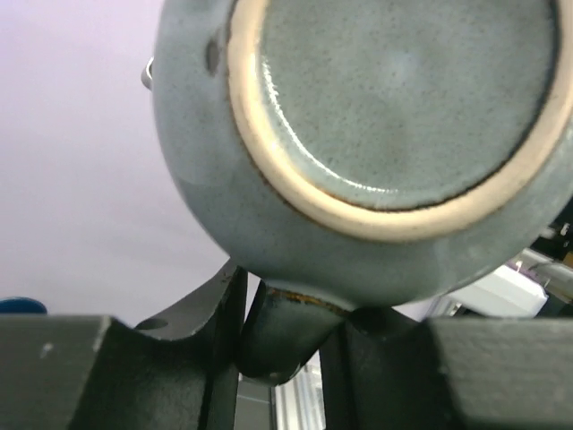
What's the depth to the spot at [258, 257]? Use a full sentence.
Looking through the camera, the spot at [258, 257] is about 3.1 inches away.
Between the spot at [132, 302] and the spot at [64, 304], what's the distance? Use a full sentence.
In the real scene, the spot at [132, 302] and the spot at [64, 304] are separated by 4.9 inches, point to point.
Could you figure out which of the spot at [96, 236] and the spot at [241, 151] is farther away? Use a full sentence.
Between the spot at [96, 236] and the spot at [241, 151], the one lying at greater depth is the spot at [96, 236].
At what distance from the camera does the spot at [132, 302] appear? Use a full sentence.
The z-distance from the camera to the spot at [132, 302] is 26.4 inches.
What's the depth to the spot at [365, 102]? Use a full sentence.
From the lens, the spot at [365, 102] is about 2.5 inches away.
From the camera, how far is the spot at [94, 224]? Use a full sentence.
The distance from the camera to the spot at [94, 224] is 24.4 inches.
